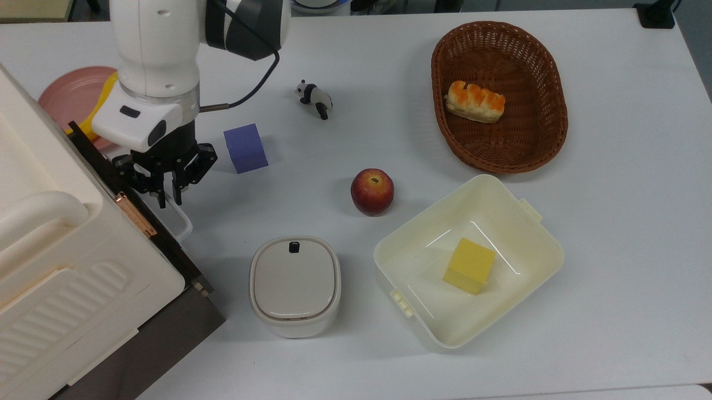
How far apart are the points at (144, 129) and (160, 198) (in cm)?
19.5
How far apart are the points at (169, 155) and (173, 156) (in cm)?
0.6
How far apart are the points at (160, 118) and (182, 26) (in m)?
0.105
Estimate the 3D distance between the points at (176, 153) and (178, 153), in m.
0.004
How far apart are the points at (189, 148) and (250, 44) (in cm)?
15.8
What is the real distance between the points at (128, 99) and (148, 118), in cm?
3.2
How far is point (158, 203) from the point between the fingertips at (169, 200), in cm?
1.9
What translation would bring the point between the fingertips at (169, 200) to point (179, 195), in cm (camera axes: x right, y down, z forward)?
2.1, -0.8, -1.6
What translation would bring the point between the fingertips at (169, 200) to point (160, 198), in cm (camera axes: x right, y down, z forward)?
-0.2, -0.4, -3.0
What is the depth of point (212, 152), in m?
0.690
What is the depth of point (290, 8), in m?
0.585
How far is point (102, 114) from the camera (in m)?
0.534
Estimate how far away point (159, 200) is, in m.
0.717
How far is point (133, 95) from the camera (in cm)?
54.1
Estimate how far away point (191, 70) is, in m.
0.548
